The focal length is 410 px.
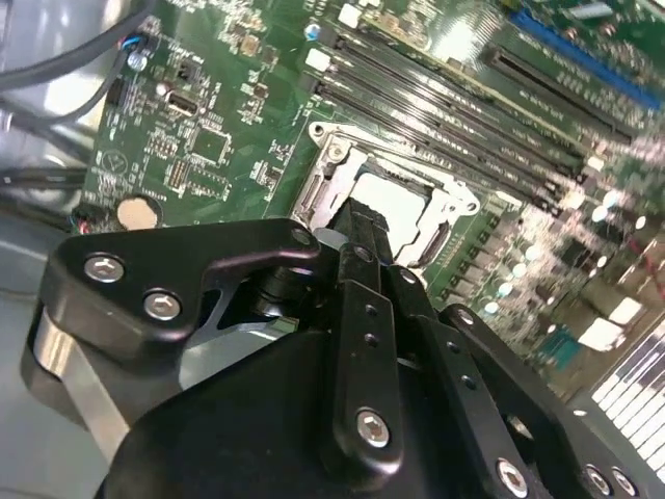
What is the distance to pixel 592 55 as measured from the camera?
0.630 feet

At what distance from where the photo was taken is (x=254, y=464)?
0.191 ft

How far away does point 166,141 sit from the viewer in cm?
20.4

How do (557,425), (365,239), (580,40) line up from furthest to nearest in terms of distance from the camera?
1. (580,40)
2. (365,239)
3. (557,425)

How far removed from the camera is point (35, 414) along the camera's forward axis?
148 millimetres

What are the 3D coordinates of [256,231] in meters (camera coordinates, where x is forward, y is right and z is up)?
(0.108, -0.020, 0.004)

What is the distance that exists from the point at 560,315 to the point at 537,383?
178 mm

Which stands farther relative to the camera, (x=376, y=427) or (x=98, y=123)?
(x=98, y=123)

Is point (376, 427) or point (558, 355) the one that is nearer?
point (376, 427)

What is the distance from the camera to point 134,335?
0.07 meters

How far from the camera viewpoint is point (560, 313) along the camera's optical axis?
26.0 cm

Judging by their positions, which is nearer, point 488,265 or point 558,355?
point 488,265

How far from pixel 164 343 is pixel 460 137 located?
186 millimetres

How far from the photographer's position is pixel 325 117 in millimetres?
205

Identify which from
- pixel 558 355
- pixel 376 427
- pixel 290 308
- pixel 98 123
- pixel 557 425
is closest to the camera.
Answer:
pixel 376 427

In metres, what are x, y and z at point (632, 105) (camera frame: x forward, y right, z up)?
(0.212, 0.157, 0.073)

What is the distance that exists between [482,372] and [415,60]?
0.15m

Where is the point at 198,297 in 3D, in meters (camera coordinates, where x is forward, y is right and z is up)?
(0.078, -0.025, -0.010)

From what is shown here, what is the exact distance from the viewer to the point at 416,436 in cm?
7.6

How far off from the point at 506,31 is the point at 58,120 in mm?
228

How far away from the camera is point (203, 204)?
219 mm

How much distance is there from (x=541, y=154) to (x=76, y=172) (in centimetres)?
24.9

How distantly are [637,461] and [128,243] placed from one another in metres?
0.26
